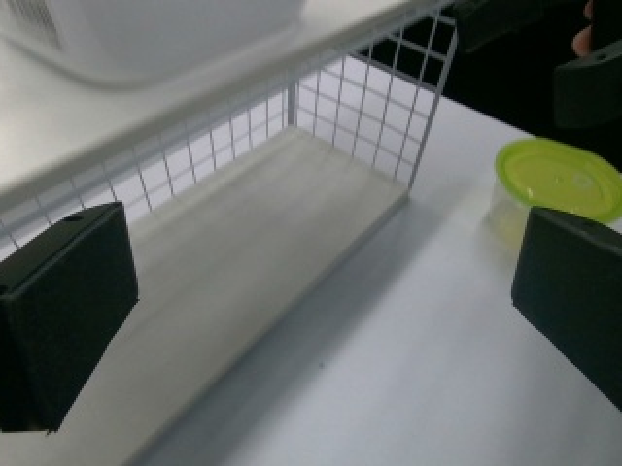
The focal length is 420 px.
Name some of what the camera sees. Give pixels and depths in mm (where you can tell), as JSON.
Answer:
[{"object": "white shelf", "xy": [30, 146], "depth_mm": 123}, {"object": "wire basket", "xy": [370, 107]}]

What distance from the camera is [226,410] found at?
0.270 m

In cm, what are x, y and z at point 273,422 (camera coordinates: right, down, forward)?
(-2.4, 12.1, 26.7)

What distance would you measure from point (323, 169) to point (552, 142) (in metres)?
0.209

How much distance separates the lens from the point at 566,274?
85 mm

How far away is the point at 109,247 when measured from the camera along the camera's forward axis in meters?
0.084

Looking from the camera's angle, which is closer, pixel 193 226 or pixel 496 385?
pixel 496 385

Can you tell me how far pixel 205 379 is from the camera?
26.9cm

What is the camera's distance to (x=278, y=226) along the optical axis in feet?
1.192

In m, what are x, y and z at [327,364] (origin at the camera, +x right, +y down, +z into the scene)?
(0.011, 0.092, 0.297)

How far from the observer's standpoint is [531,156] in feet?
1.237

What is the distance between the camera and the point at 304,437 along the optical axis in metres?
0.263

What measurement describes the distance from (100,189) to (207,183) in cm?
10.1

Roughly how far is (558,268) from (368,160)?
37.7 cm

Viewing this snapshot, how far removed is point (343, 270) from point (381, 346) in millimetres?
72

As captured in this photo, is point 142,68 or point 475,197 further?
point 475,197

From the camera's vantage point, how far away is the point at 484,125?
1.710ft

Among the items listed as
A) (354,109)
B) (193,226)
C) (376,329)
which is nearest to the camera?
(376,329)
